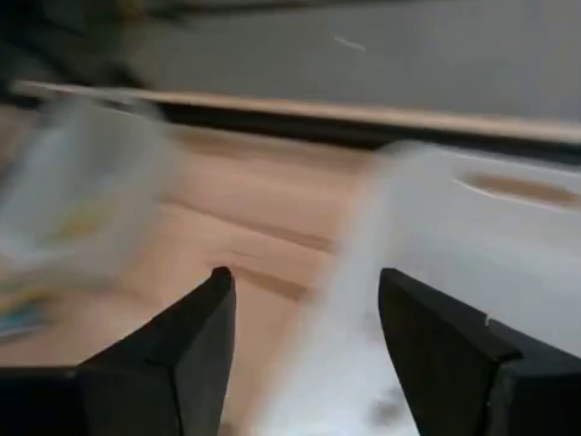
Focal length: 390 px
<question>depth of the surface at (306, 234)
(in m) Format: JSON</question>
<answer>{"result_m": 0.32}</answer>
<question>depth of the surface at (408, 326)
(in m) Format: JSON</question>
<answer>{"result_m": 0.09}</answer>
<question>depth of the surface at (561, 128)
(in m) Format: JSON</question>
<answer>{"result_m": 0.27}</answer>
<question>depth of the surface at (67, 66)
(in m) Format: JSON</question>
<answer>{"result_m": 2.41}</answer>
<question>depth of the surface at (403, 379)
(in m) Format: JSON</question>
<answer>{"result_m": 0.09}</answer>
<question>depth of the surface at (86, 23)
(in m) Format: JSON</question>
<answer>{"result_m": 2.85}</answer>
